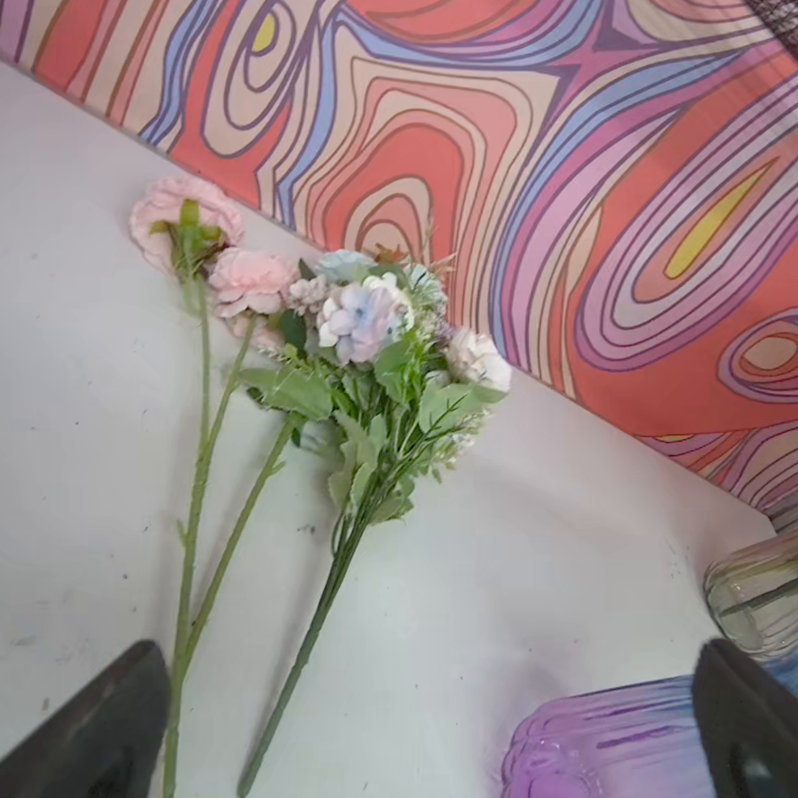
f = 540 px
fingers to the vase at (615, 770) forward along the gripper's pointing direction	101 millimeters.
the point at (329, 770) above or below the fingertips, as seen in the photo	Below.
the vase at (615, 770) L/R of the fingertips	Right.
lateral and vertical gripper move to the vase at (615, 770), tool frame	98 millimeters to the right; 214 millimeters down.
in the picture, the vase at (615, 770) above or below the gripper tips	Below.
